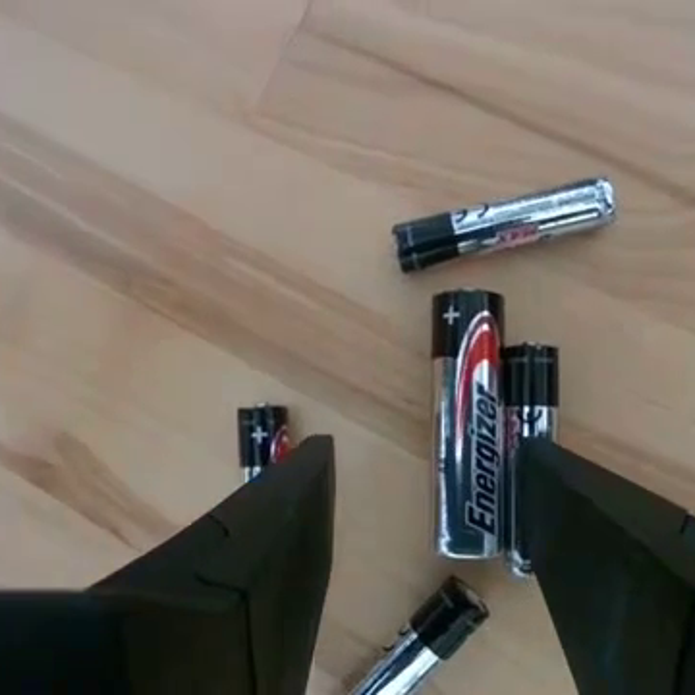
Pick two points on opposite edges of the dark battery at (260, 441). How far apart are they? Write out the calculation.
Physical size ≈ 1.0 cm
Edge pixels: (240, 444), (290, 439)
Size in pixels = √((290 − 240)² + (444 − 439)²) = 50 px
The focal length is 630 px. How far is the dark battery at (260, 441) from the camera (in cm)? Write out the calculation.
Distance from the camera = focal length × physical size ÷ size in pixels = 630 × 1.0 ÷ 50 = 12.6 cm
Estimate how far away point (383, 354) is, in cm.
13.1
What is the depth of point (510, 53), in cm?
13.4
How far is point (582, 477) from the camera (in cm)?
8.6
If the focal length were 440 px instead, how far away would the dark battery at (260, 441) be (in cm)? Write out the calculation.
Distance from the camera = focal length × physical size ÷ size in pixels = 440 × 1.0 ÷ 50 = 8.8 cm
